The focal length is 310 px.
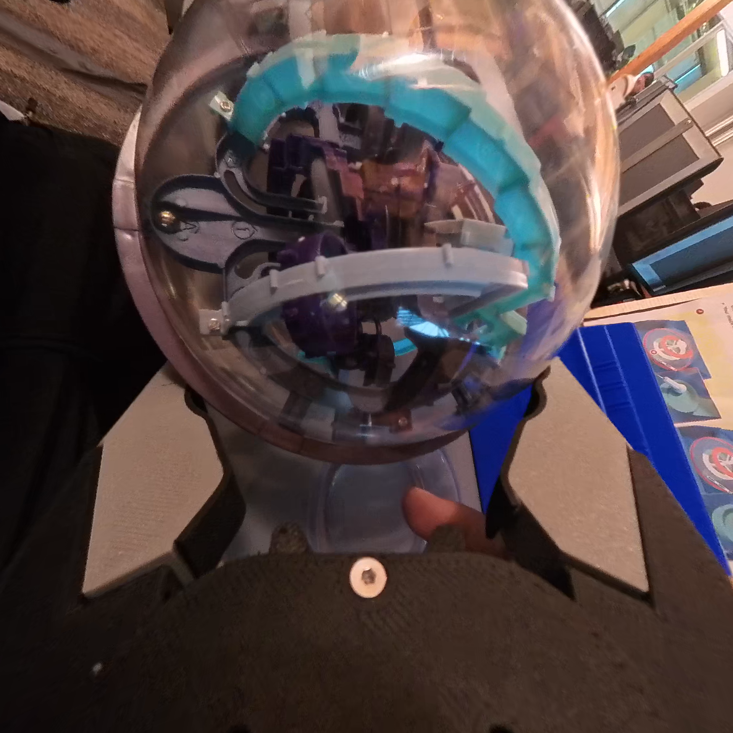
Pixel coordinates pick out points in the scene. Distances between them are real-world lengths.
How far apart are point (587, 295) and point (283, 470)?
0.147 metres

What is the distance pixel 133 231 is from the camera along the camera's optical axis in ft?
0.275

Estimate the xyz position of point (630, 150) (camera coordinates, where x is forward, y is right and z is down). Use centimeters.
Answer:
(74.3, 63.7, -52.1)

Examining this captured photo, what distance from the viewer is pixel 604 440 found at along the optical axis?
3.19 inches

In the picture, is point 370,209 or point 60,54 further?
point 60,54

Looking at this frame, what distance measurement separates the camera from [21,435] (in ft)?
0.686

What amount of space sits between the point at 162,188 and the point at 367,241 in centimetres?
5.5

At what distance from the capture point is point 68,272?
25.4 centimetres

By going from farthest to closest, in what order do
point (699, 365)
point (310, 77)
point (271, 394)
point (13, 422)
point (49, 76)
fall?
point (49, 76), point (699, 365), point (13, 422), point (271, 394), point (310, 77)

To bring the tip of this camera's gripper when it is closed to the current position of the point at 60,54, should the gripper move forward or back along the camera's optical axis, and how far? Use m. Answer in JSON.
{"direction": "forward", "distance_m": 0.721}

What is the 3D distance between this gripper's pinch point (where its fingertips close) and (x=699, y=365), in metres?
0.422

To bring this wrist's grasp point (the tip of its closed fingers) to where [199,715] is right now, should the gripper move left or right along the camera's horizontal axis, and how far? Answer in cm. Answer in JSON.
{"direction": "left", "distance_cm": 2.0}

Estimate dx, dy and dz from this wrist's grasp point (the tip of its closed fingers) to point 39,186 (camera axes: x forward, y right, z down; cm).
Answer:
(10.2, -27.0, -13.5)

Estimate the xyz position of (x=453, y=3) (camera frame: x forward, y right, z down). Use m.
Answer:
(0.069, 0.019, -0.081)

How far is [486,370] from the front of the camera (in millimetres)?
91

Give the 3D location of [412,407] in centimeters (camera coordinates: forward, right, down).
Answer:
(9.4, 1.4, 1.2)

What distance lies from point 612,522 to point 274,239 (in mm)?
99

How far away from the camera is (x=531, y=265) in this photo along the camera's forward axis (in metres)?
0.076

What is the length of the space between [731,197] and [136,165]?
7607 mm

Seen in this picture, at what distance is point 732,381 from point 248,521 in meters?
0.490

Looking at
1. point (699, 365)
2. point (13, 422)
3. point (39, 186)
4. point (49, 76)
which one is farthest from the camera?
point (49, 76)

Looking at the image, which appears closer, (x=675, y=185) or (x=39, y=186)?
(x=39, y=186)

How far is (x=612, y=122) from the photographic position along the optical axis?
0.081 meters

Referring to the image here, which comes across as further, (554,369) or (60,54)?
(60,54)

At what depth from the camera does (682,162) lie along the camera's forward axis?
25.96 inches

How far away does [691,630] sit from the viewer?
4.8 cm

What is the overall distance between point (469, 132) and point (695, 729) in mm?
106
